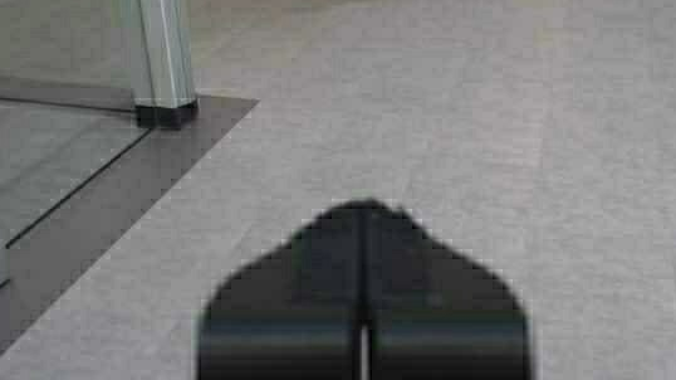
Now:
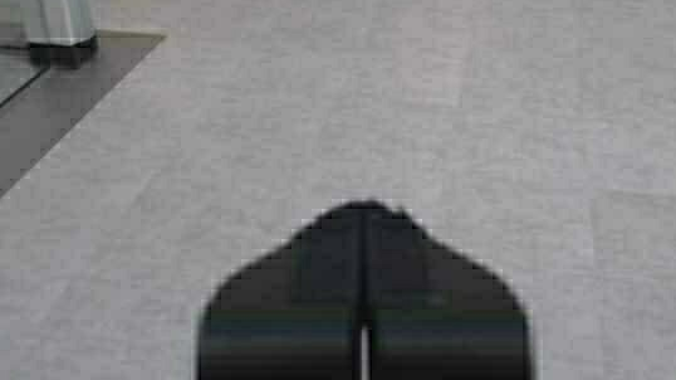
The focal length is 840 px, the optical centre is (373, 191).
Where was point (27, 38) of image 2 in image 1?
[135, 102]
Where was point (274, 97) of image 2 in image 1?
[362, 157]
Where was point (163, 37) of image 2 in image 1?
[257, 101]
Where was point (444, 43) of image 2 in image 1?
[524, 108]
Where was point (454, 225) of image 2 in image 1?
[538, 278]
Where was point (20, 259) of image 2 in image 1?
[131, 300]
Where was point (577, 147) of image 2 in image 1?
[658, 207]
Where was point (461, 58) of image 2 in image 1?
[541, 122]
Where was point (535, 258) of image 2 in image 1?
[619, 310]
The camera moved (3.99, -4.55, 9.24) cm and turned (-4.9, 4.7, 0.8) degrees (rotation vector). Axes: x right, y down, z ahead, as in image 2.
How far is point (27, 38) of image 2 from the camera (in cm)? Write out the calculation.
Match in image 1: (135, 102)
Lens distortion: small
Corrected for the turn = (135, 102) rotated by (4.9, -4.7, -0.8) degrees = (53, 29)
Parallax in x = 53 - 27 = 26 px
Pixels from centre = 53 - 373 = -320 px
Depth = (focal length · move right - pixels from centre · move ahead) / parallax = (840 · 3.99 - (-320) · 9.24) / 26 = (3351.6 - (-2956.8)) / 26 = 6308.4 / 26 = 242.6 cm
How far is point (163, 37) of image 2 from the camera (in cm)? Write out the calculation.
Match in image 1: (257, 101)
Lens distortion: small
Corrected for the turn = (257, 101) rotated by (4.9, -4.7, -0.8) degrees = (182, 28)
Parallax in x = 182 - 163 = 19 px
Pixels from centre = 182 - 373 = -191 px
Depth = (focal length · move right - pixels from centre · move ahead) / parallax = (840 · 3.99 - (-191) · 9.24) / 19 = (3351.6 - (-1764.84)) / 19 = 5116.44 / 19 = 269.3 cm
